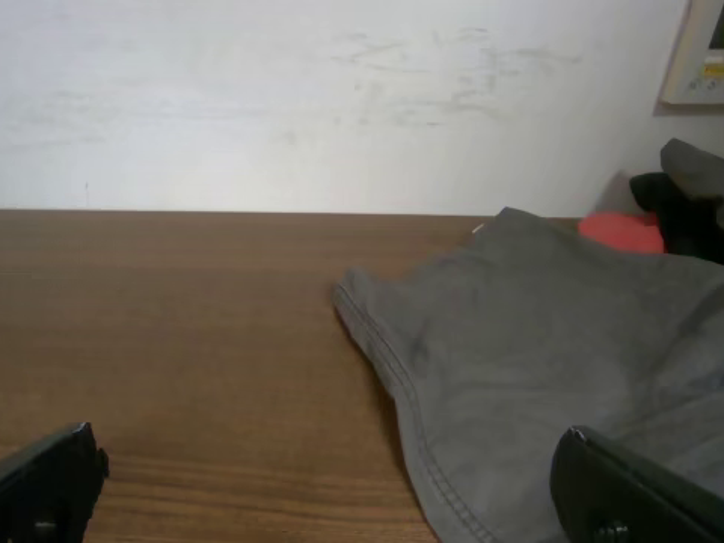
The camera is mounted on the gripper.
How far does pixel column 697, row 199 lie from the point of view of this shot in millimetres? 479 mm.
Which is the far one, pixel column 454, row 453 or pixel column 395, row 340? Pixel column 395, row 340.
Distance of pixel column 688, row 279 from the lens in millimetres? 426 mm.
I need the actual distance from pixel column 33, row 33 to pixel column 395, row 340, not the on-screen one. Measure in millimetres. 523 mm.
